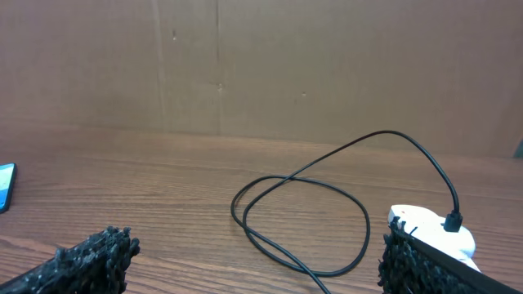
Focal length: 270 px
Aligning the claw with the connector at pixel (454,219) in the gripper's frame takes 8.1 inches right and 4.5 inches down.
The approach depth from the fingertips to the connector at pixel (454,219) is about 5.9 inches.
